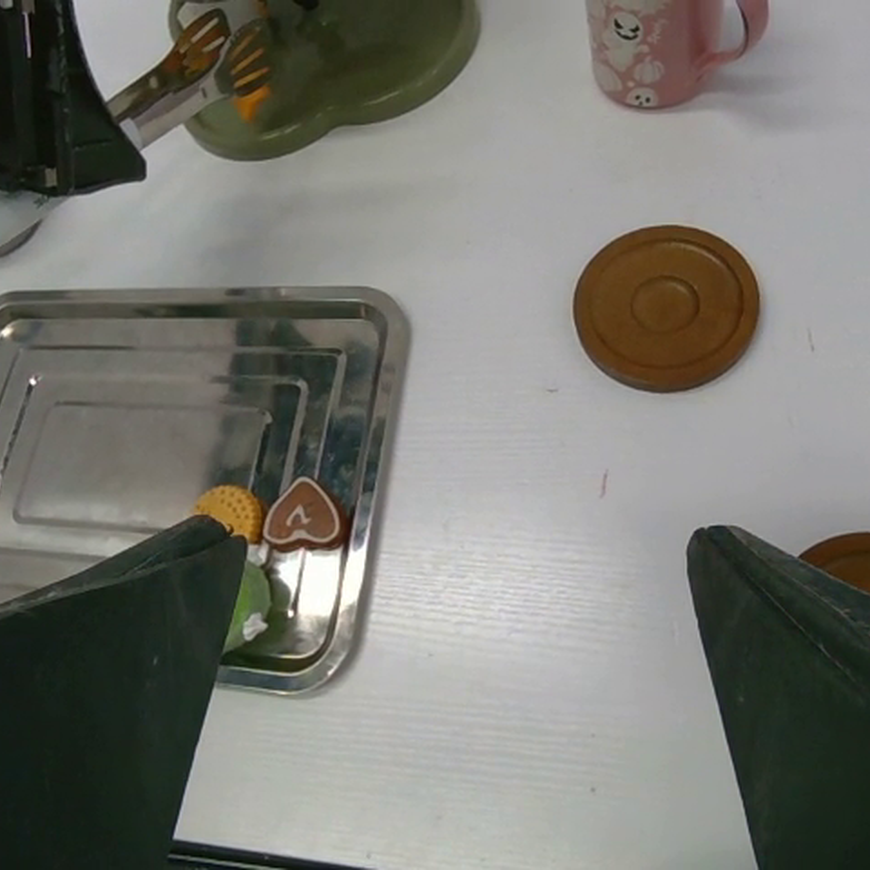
**If both were equally far from the lens, would the brown coaster @ <669, 281> block more of the view behind it than the brown heart sweet @ <307, 524>? Answer in JSON.**
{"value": "yes"}

**If the arm reached for the image centre instead of the brown coaster @ <669, 281>, which way would it need to shift to reach the brown coaster @ <669, 281>, left or right? Answer in JSON.**
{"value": "right"}

**Held up at the same distance, which would hide a smaller area of the wall behind it, the brown heart sweet @ <307, 524> or the brown coaster @ <669, 281>? Answer in JSON.**
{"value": "the brown heart sweet"}

**Compared with the right side of the image, does the left side show less or more of the tray @ <142, 397>? Answer in JSON.**
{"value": "more"}

